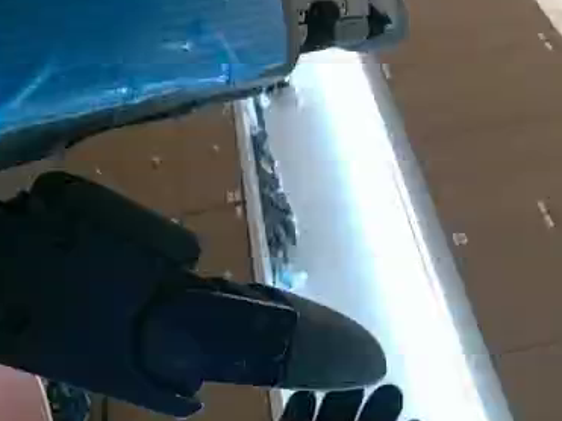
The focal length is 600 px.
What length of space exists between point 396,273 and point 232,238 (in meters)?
0.74

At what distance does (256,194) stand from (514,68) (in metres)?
1.52

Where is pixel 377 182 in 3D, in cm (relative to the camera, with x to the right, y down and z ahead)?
(48.0, -13.8, 292.7)

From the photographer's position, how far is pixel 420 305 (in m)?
2.52

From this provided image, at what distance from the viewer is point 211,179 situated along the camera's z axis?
2700 mm

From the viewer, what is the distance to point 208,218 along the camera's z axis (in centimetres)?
256.7

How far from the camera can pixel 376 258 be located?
2.70 metres

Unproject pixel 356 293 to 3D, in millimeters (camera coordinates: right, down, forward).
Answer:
(337, 367, 2631)

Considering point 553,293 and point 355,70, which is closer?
point 553,293

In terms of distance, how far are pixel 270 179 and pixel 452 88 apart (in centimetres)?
105.8

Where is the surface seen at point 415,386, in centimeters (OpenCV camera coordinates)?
(53.4, 69.9, 232.8)

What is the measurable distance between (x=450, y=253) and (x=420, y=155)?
556 millimetres

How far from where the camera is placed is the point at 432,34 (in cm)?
331.9

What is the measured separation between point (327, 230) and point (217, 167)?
0.61 metres

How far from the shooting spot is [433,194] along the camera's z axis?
8.961ft

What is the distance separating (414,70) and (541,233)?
118.4 cm

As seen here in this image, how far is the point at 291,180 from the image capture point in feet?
10.10

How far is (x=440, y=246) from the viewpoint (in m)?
2.60

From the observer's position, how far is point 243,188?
2.62 m

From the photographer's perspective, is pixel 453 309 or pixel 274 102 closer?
pixel 453 309
